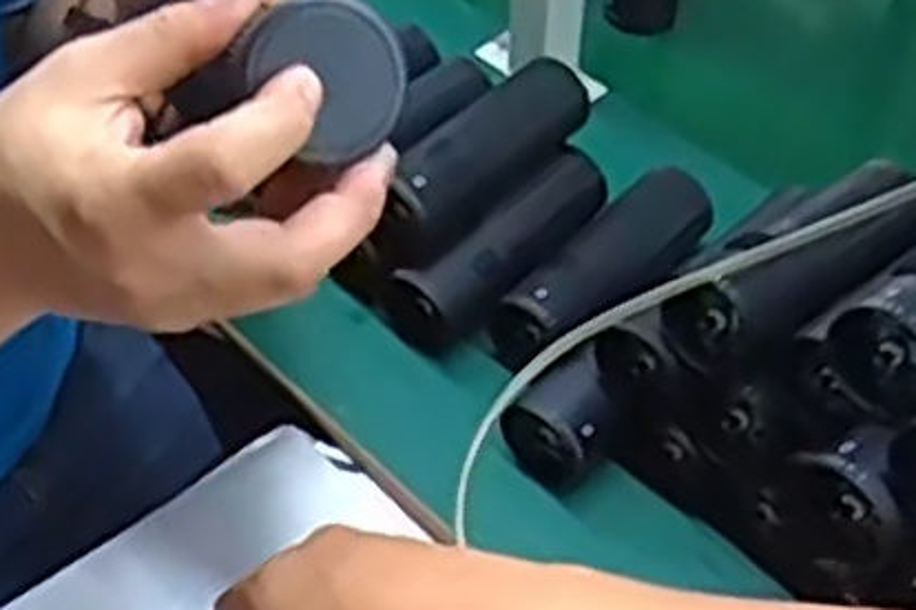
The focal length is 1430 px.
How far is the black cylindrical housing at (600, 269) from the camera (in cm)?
87.8
